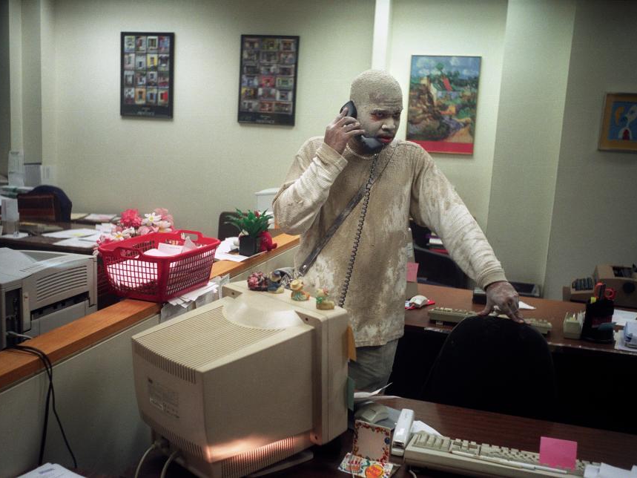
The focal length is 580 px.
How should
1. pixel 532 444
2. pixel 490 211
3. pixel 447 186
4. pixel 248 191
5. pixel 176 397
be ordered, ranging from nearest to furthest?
pixel 176 397
pixel 532 444
pixel 447 186
pixel 490 211
pixel 248 191

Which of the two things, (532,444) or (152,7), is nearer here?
(532,444)

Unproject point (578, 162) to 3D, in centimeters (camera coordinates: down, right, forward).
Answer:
(-54, 181, 407)

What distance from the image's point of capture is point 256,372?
110 centimetres

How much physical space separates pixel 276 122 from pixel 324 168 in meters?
3.50

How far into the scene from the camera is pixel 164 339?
117cm

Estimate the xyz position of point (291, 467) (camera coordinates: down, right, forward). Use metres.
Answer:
(0.49, -0.06, 1.25)

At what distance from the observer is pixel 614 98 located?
12.9ft

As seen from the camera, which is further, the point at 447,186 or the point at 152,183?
the point at 152,183

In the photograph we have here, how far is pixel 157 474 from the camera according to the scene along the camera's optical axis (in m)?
1.23

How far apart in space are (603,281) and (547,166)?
151 centimetres

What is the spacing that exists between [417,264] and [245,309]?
155 centimetres

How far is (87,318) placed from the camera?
1568mm

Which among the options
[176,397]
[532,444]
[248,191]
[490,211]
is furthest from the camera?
[248,191]

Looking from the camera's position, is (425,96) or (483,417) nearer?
(483,417)

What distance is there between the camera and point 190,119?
17.0 ft

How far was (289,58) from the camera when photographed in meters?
4.85

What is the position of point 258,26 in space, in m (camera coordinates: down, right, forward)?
(-1.81, -0.51, 4.91)

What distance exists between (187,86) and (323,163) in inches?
154

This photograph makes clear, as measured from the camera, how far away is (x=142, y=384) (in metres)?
1.19

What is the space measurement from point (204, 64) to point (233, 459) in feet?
14.7

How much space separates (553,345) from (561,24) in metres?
2.76

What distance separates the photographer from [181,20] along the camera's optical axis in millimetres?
5056
